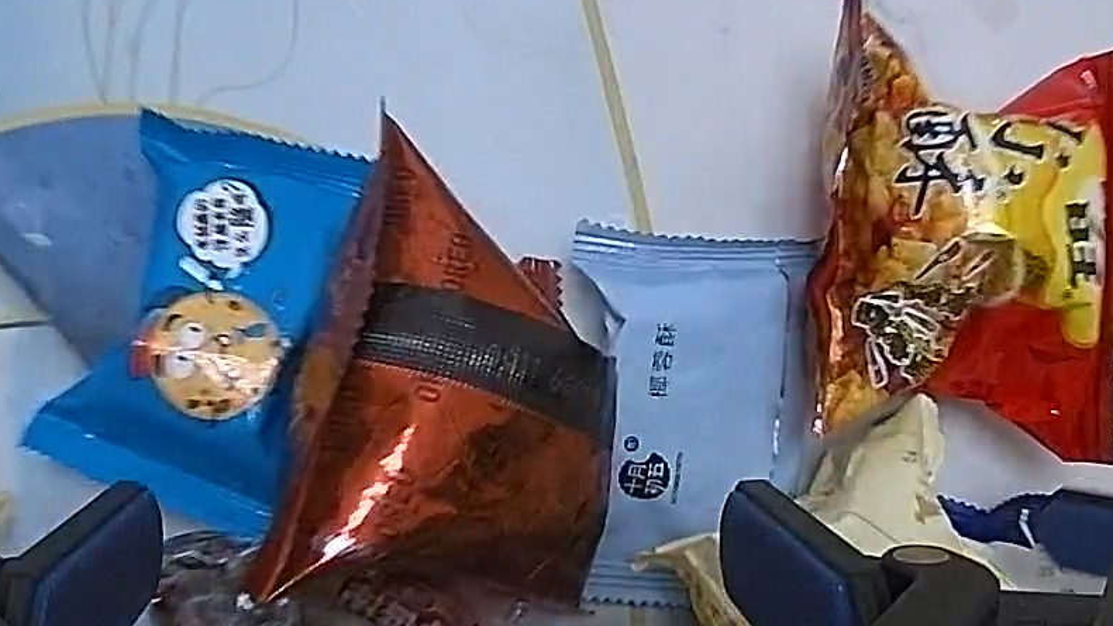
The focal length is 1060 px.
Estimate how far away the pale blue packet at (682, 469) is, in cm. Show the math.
Real span ≈ 8.5 cm
Opposite edges: (676, 603), (695, 237)
Span in pixels = √((695 - 676)² + (603 - 237)²) = 366 px
Depth = focal length × real span / span in pixels = 1060 × 8.5 / 366 = 24.6 cm
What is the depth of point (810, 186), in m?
0.267
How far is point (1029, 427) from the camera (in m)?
0.231
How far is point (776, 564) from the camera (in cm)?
11.5
